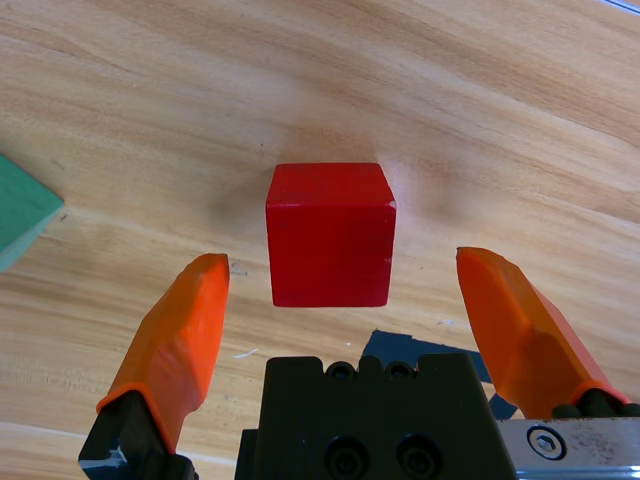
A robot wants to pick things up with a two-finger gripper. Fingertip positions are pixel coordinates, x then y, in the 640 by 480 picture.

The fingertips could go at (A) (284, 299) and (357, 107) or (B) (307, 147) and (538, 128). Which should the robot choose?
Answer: A

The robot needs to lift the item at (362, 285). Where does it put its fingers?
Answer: [[247, 219], [405, 218]]

